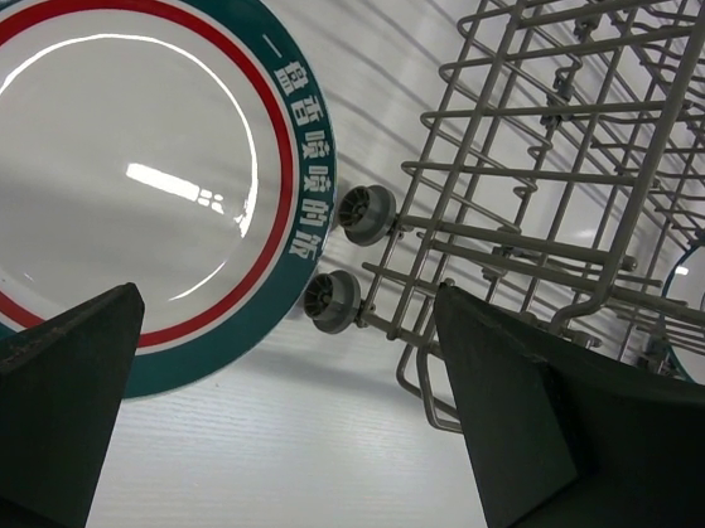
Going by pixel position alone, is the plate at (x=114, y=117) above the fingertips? yes
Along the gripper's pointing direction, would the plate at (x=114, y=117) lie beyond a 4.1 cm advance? yes
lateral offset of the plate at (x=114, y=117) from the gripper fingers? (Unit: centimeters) left 7.7 cm
